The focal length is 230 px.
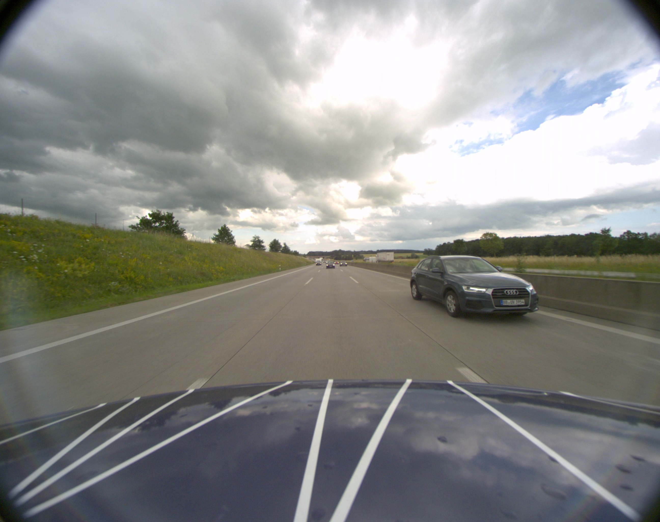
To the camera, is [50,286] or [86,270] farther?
[86,270]

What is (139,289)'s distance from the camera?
14484 mm

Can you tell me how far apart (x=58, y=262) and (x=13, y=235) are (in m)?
3.75

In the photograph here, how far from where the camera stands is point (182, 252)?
25821mm

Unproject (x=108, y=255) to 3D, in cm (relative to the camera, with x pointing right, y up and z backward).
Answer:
(-1590, 62, -1654)

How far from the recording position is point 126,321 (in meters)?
7.04

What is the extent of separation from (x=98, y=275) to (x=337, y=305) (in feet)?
47.8

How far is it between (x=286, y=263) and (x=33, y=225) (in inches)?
2116

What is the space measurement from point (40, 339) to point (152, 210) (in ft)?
127

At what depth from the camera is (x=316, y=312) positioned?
7.43 meters

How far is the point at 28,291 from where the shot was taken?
9.87m

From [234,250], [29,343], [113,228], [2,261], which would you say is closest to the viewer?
[29,343]

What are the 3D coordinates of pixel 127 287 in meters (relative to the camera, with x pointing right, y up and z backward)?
(-12.27, -1.41, -13.94)

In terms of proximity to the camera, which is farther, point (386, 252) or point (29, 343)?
point (386, 252)

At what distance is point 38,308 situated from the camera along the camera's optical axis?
939 centimetres

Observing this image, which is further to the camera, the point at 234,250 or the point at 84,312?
the point at 234,250

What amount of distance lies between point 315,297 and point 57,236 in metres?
18.7

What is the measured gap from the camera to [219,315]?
7.44m

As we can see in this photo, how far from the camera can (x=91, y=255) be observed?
600 inches

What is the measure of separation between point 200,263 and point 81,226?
9.27 meters

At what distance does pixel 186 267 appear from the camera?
22115 mm

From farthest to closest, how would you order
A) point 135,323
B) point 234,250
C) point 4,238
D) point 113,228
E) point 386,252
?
point 386,252
point 234,250
point 113,228
point 4,238
point 135,323

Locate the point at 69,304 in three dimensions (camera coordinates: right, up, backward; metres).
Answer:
(-11.82, -1.86, -10.46)
